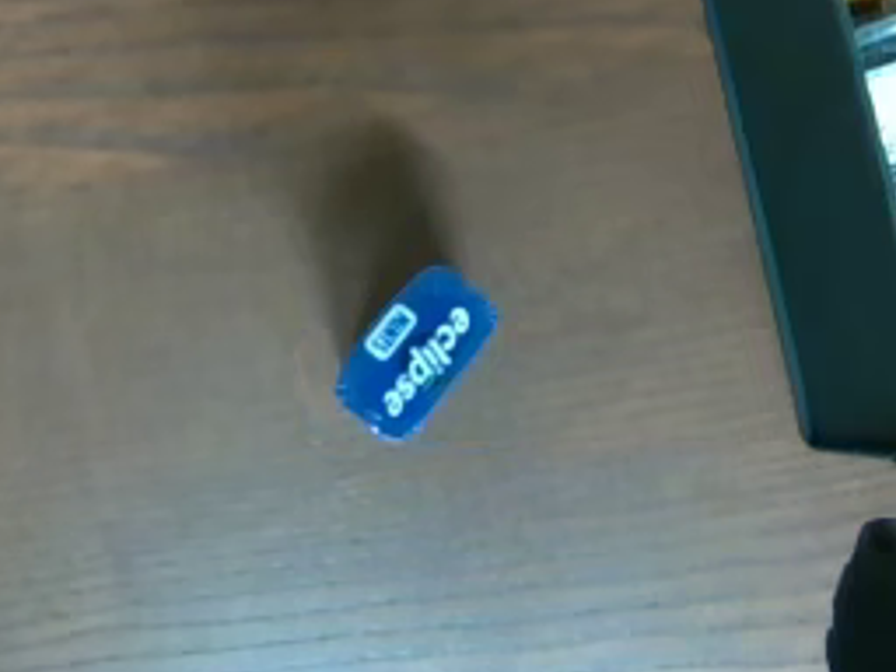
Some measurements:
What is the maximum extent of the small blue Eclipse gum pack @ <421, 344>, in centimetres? It's about 3.8 centimetres long.
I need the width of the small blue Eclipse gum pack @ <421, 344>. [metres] 0.023 metres wide.
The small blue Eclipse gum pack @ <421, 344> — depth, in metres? It's roughly 0.257 metres from the lens.
